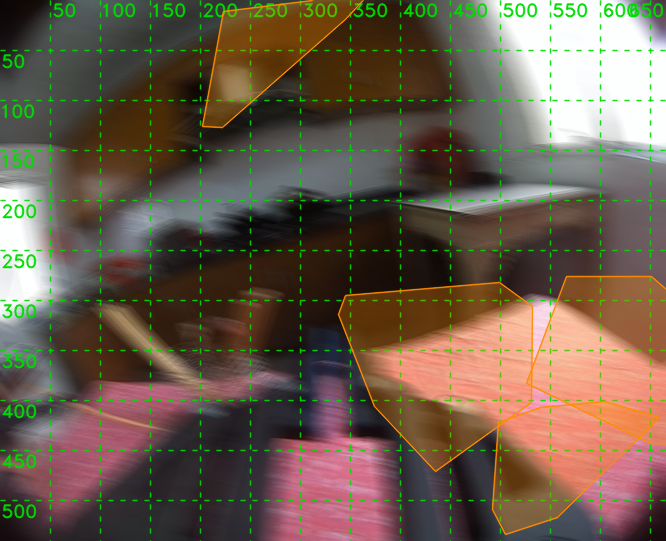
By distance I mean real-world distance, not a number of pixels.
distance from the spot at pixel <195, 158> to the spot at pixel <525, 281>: 2.44 m
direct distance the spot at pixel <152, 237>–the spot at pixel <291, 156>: 1.41 m
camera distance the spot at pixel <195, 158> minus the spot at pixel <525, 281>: 0.25 m
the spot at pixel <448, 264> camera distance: 1.21 m
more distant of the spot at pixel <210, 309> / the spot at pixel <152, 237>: the spot at pixel <152, 237>
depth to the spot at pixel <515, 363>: 0.31 m
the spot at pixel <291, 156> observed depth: 1.79 m
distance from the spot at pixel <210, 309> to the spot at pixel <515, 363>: 1.60 m
